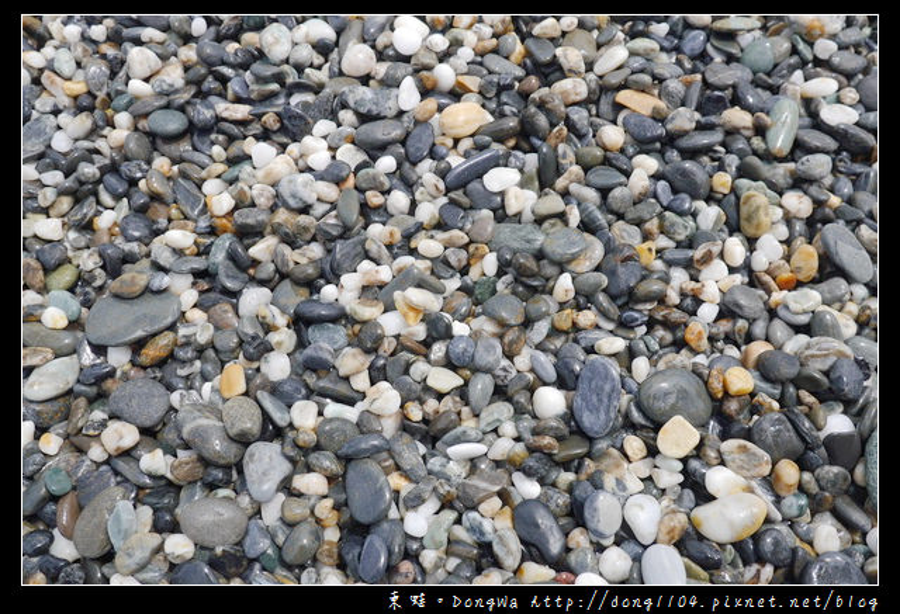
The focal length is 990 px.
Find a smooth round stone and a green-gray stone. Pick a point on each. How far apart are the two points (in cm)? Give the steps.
Smooth round stone: at (131, 318), depth ~ 53.3 cm
Green-gray stone: at (872, 467), depth ~ 48.5 cm
Difference in the image plane ~ 38.5 cm
Depth difference = 53.3 - 48.5 = 4.8 cm
Straight-line distance = sqrt(difference in the image plane**2 + depth difference**2) = sqrt(38.5**2 + 4.8**2) = 38.8 cm
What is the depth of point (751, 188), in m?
0.572
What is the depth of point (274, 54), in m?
0.621
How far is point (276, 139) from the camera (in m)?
0.597
